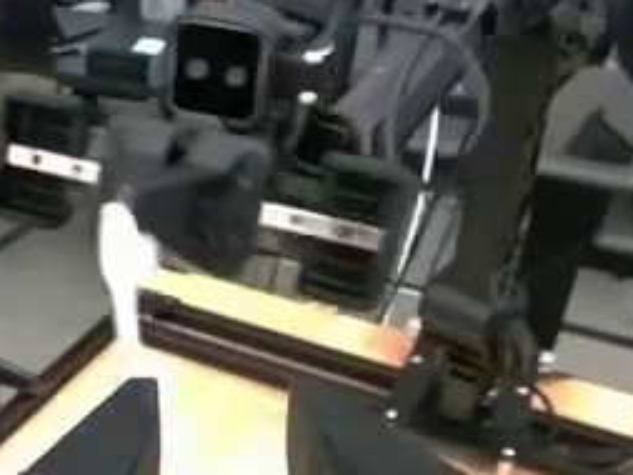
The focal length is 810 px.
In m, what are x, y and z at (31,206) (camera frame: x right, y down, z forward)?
(-0.134, -0.015, 0.366)

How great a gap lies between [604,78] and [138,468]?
1.315m

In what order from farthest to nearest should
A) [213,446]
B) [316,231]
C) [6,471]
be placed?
[213,446]
[6,471]
[316,231]

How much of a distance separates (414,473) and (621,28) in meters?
1.202

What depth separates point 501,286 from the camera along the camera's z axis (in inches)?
28.81

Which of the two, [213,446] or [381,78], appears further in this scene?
[213,446]

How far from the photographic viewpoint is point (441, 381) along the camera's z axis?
79.6 centimetres

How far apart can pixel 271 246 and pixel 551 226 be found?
0.864 m

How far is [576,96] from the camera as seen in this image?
1.283 metres

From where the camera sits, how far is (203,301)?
96.2cm

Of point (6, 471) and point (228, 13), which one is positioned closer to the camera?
point (228, 13)

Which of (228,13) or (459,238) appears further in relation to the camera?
(459,238)

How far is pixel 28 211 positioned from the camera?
0.366 m

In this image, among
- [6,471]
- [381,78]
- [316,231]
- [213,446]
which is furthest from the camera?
[213,446]

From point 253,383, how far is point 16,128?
1.752ft

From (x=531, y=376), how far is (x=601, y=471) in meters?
0.101

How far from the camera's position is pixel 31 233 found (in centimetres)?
287.0

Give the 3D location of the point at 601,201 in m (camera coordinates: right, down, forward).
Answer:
(0.351, -0.044, 1.125)

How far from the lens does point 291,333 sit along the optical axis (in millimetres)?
923

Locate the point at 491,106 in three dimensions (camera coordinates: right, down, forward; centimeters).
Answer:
(12.4, -9.6, 64.3)

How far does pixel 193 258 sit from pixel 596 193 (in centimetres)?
88.9

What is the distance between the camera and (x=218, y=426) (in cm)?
77.4

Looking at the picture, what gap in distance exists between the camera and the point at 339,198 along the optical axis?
349 millimetres
